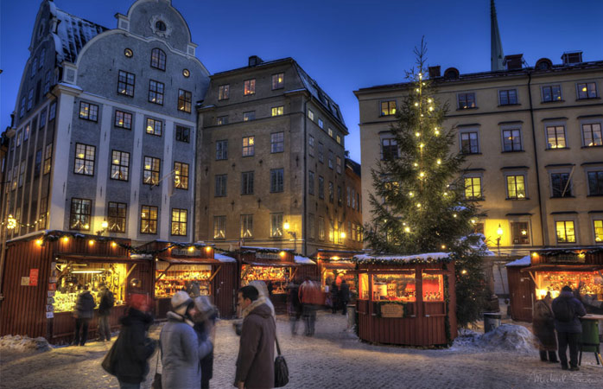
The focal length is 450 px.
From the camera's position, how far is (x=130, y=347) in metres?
5.87

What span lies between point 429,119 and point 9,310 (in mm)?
17129

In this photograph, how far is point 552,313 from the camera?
11.3m

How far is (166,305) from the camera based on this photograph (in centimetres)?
2130

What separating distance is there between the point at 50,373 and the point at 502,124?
33.8 m

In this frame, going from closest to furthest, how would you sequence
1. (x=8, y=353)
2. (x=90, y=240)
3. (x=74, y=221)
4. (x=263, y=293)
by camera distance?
(x=263, y=293)
(x=8, y=353)
(x=90, y=240)
(x=74, y=221)

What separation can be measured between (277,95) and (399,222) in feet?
65.7

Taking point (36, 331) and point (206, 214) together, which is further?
point (206, 214)

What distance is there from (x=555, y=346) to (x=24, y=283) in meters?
16.4

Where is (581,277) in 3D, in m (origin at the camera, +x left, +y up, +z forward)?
(-11.99, -3.53, 19.09)

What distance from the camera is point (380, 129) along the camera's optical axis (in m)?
36.5

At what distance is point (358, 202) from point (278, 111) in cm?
1752

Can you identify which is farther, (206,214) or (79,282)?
(206,214)

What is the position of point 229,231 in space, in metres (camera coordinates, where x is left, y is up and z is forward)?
(5.63, -2.86, 34.81)

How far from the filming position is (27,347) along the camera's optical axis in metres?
13.9

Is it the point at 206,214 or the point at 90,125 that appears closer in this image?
the point at 90,125

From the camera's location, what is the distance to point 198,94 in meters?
37.4

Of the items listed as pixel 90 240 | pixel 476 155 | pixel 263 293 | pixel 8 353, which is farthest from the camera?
pixel 476 155

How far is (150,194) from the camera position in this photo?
32.4 meters

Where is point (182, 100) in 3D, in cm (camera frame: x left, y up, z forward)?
(957, 755, 3597)

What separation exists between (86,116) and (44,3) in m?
12.1

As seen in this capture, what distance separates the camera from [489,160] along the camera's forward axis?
113 feet

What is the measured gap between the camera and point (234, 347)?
45.3 ft
